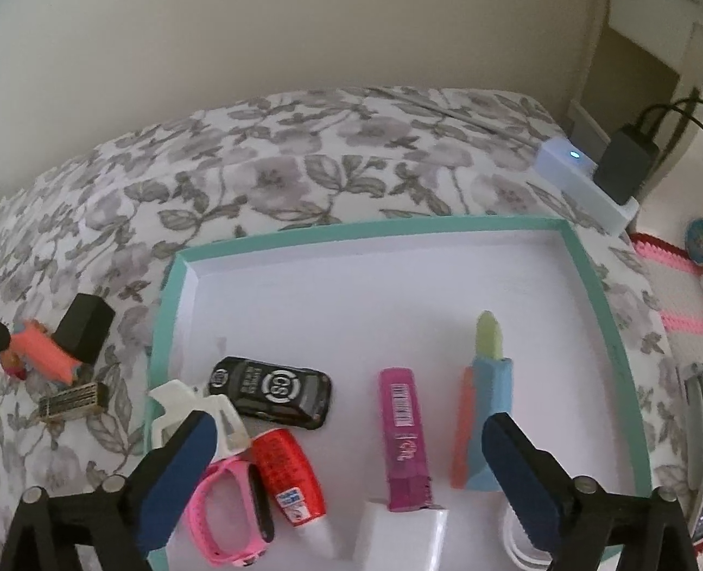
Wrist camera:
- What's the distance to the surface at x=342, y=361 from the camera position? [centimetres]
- 19.7 centimetres
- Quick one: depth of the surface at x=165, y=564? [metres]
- 0.116 metres
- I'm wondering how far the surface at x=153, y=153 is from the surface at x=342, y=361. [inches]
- 14.7 inches
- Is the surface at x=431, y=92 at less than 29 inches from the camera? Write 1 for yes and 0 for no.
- 1
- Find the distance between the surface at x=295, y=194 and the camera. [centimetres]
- 28.2 centimetres
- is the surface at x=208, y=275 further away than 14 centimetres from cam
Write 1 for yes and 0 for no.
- 1
